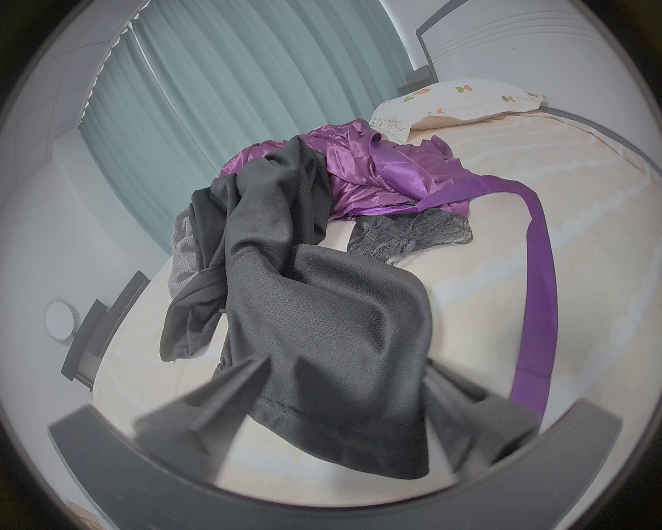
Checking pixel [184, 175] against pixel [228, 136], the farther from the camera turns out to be pixel [184, 175].
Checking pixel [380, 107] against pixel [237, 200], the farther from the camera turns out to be pixel [380, 107].
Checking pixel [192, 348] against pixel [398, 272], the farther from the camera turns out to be pixel [192, 348].
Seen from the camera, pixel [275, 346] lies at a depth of 4 inches.
